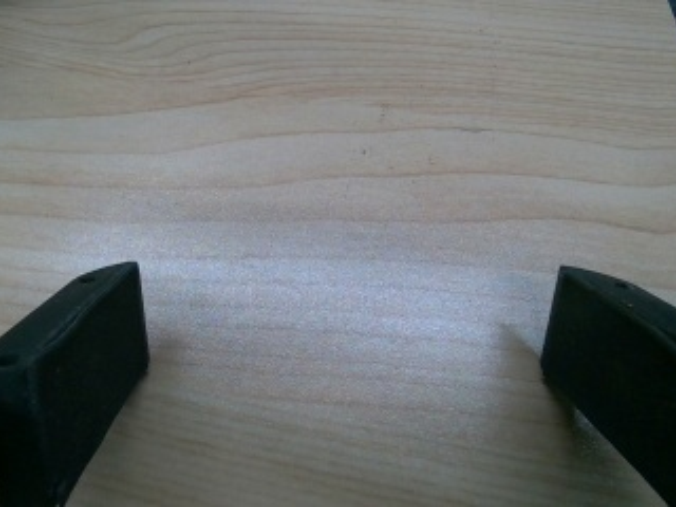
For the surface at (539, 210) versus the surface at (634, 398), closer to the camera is the surface at (634, 398).
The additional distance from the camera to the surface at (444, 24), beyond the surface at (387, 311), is 0.049 m.
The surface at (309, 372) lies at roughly 0.098 m from the camera.
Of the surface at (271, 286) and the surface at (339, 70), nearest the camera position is the surface at (271, 286).
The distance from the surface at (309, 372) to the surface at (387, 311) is 0.023 m.
